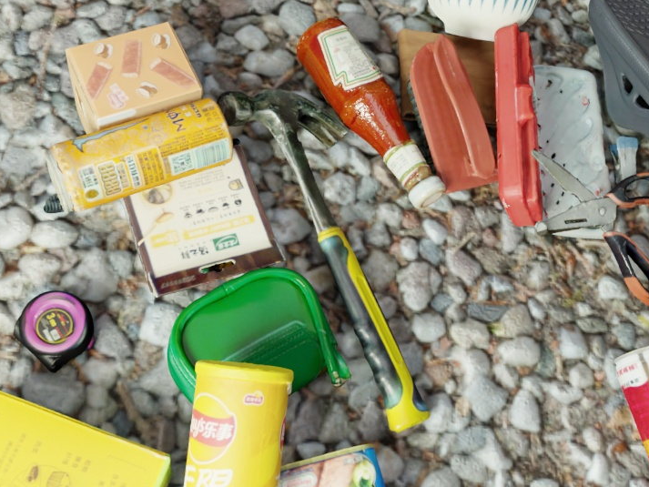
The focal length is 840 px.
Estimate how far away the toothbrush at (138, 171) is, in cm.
75.7
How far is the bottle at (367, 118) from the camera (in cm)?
79.6
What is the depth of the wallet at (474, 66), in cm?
85.9
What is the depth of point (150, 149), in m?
0.66
